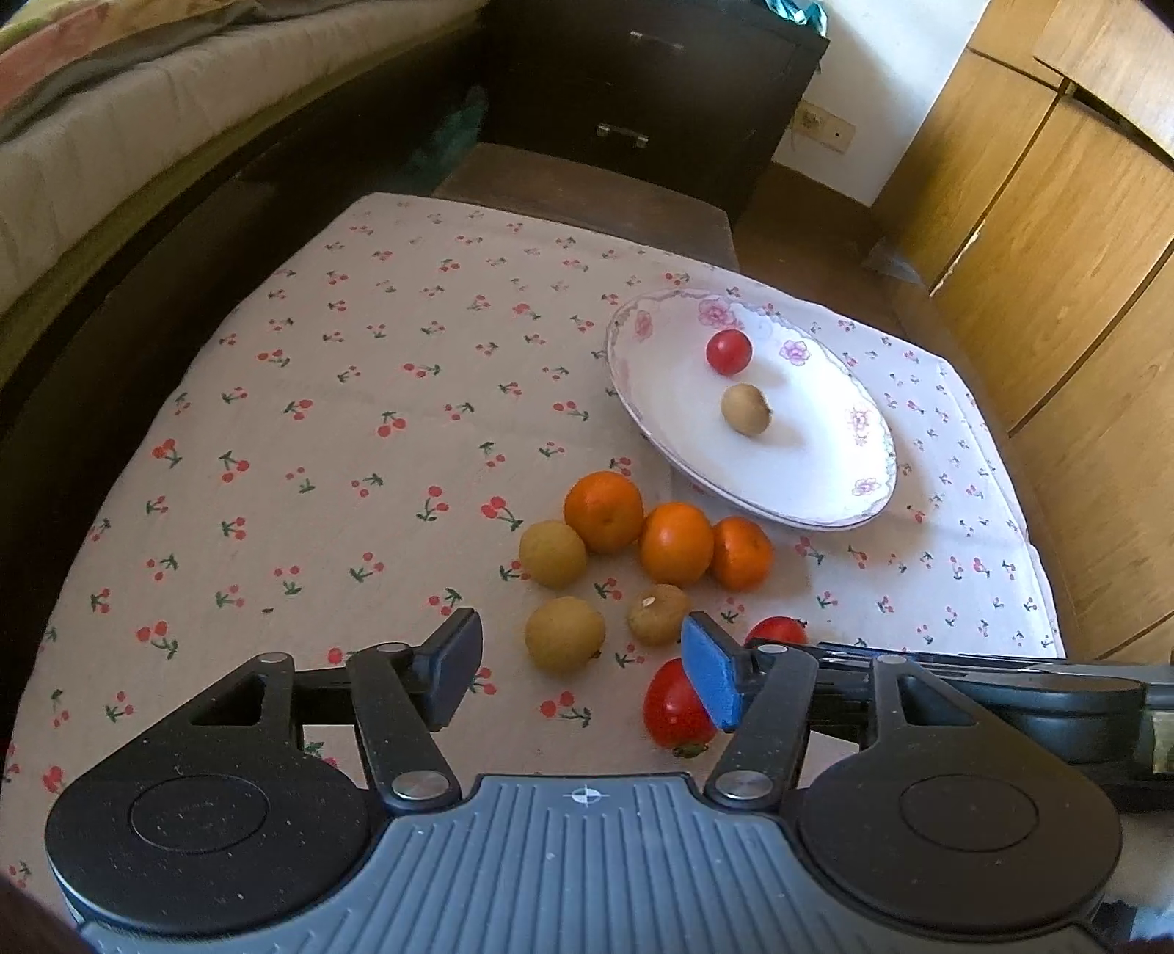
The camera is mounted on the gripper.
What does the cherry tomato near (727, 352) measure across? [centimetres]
2.7 cm

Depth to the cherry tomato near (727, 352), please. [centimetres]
30.9 cm

